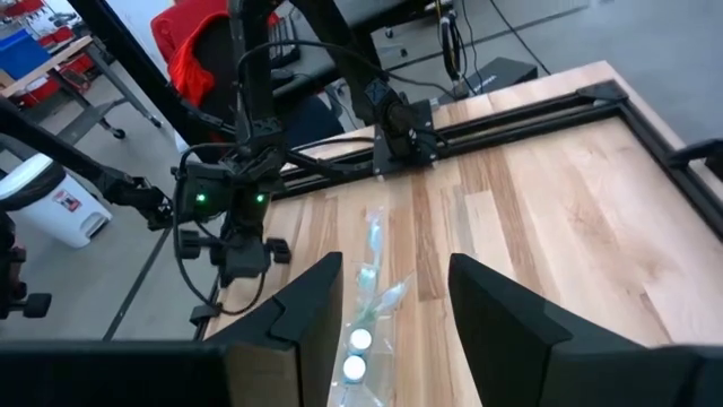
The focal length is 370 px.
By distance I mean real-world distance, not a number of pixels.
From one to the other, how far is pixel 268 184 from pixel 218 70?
1.221 metres

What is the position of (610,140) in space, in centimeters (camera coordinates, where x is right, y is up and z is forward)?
(39.6, 10.2, 57.8)

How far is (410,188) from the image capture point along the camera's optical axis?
66.8cm

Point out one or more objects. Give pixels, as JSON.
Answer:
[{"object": "station", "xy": [364, 338]}]

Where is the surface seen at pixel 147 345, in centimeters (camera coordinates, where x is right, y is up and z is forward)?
(-2.2, -1.4, 3.7)

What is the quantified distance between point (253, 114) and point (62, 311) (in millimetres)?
2514

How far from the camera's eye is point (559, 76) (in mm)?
730

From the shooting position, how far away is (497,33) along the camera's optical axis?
2734mm

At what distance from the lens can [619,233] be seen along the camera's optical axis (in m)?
0.469

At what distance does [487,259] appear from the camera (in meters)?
0.514

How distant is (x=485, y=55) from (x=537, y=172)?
7.498 feet

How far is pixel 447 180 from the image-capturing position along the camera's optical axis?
64.8 centimetres

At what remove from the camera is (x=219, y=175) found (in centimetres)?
51.0

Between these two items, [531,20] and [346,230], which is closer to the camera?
[346,230]

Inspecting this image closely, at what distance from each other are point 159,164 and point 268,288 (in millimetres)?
3024

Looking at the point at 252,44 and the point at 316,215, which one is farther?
the point at 316,215

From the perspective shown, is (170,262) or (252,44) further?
(170,262)

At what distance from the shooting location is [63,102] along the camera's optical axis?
12.814 feet
